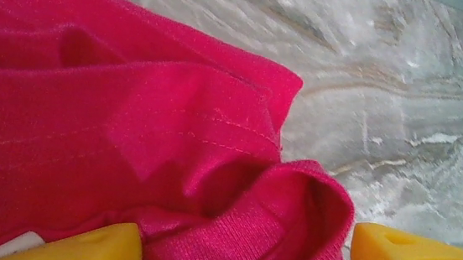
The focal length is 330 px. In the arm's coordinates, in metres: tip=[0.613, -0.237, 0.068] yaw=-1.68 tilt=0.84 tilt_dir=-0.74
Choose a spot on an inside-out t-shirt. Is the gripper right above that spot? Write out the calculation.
Inside-out t-shirt: at (136, 126)
Spot straight below the gripper: (231, 237)
Error right in the picture ≈ -0.027 m
Error up in the picture ≈ 0.033 m
Picture right, in the arm's axes = (cos(yaw), sin(yaw)) = (cos(-1.68), sin(-1.68)) = (-0.109, -0.994)
Picture up, in the arm's axes = (-sin(yaw), cos(yaw)) = (0.994, -0.109)
Move = error right × picture right + error up × picture up = -0.027 × (-0.109, -0.994) + 0.033 × (0.994, -0.109) = (0.036, 0.023) m
New position = tip + move = (0.613, -0.237) + (0.036, 0.023) = (0.649, -0.214) m
Distance to move = √(0.036² + 0.023²) = 0.043 m
Lined up (within 0.02 m)? 0.043 ≥ 0.02, so no
